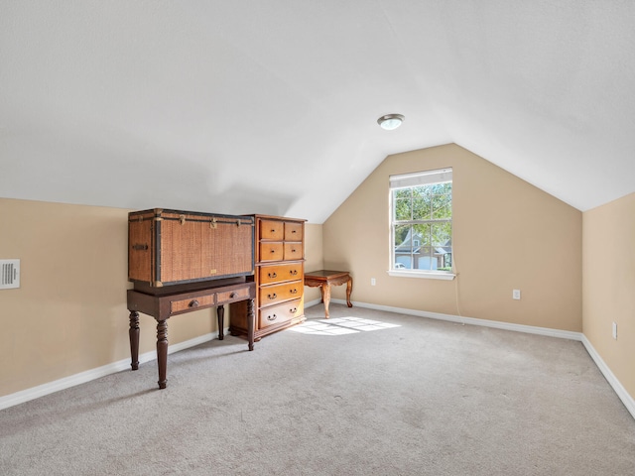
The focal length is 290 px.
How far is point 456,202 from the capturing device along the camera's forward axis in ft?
12.5

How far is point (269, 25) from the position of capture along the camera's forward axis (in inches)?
62.0

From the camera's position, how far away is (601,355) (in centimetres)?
245

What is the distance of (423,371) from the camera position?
95.4 inches

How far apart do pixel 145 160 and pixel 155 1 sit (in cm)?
110

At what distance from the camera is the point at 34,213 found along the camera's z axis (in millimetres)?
2023

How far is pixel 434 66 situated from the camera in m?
1.75

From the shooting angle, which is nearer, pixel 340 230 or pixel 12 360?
pixel 12 360

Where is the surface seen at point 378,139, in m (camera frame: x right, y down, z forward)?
(0.75, -1.22, 3.61)

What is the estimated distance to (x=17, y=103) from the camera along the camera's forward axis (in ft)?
4.91

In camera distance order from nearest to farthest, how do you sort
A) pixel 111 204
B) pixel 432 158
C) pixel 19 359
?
pixel 19 359 < pixel 111 204 < pixel 432 158

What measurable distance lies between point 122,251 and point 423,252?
3566 mm

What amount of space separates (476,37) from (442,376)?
7.44 feet

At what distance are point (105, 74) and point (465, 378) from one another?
312cm

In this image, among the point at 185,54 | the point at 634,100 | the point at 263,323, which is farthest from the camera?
the point at 263,323

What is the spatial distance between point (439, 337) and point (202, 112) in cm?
314

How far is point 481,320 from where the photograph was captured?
3625 mm

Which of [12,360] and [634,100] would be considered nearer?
[634,100]

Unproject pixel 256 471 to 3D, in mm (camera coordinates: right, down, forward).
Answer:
(-289, 1108, 1383)

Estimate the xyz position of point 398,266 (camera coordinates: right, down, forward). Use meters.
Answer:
(1.21, 0.42, 4.36)

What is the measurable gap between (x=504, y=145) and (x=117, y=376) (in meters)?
3.72

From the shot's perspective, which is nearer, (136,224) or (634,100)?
(634,100)

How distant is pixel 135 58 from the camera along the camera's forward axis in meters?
1.55
